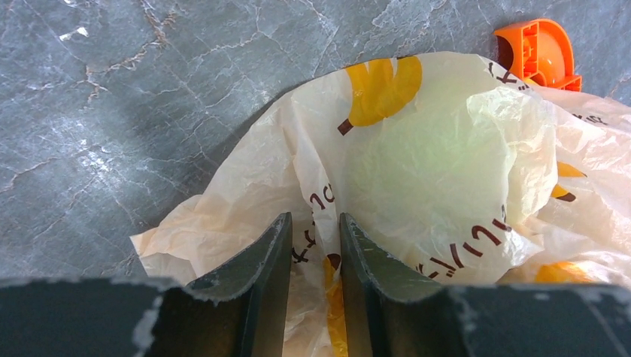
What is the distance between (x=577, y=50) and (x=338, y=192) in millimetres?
236

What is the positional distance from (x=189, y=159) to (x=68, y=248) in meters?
0.06

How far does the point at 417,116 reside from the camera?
13.4 cm

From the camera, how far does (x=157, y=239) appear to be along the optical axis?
0.463ft

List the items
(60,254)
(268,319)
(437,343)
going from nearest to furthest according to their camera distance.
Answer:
(437,343) < (268,319) < (60,254)

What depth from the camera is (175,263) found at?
14.5 cm

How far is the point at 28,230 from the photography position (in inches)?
5.01

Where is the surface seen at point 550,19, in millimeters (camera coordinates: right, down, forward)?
(163, -110, 222)

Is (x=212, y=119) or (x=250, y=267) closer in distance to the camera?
(x=250, y=267)

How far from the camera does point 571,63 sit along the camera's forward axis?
0.22m

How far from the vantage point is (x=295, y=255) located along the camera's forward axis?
5.81 inches

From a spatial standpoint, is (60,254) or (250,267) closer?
(250,267)

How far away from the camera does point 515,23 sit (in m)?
0.20

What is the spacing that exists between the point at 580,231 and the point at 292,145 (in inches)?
4.96

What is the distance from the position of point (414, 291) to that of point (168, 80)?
0.401ft

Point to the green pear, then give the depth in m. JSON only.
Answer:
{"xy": [432, 160], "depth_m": 0.128}

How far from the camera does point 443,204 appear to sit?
0.12m

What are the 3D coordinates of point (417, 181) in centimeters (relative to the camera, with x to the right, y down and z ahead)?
(4.1, 0.1, 13.1)
